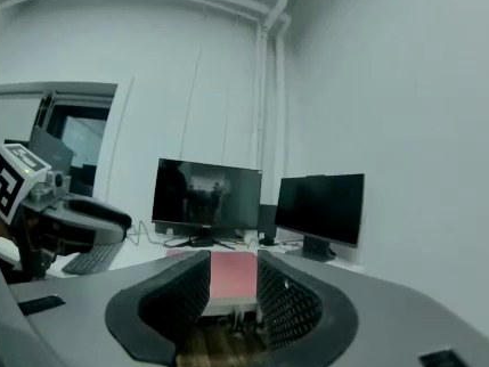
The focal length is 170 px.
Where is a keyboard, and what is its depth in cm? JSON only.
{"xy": [96, 261], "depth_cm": 51.2}
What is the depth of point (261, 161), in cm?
130.9
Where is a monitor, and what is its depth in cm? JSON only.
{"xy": [196, 195], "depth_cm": 96.6}
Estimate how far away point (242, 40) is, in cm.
147.6
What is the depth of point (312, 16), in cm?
135.4
